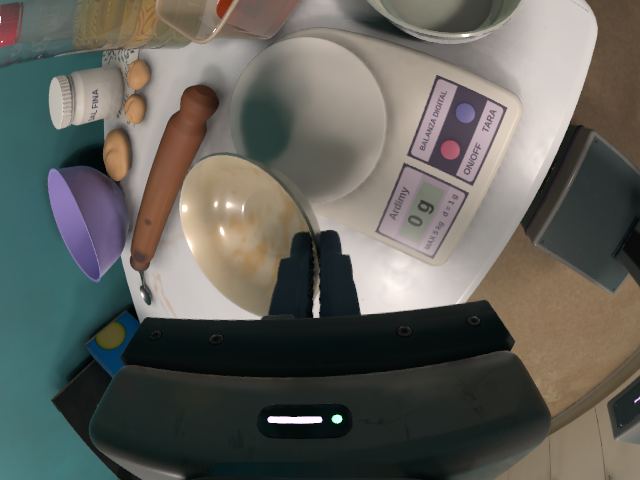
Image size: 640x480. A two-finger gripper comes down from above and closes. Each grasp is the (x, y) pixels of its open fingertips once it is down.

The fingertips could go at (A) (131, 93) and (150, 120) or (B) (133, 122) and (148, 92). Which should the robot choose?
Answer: B

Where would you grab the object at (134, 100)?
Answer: [[136, 83], [143, 133]]

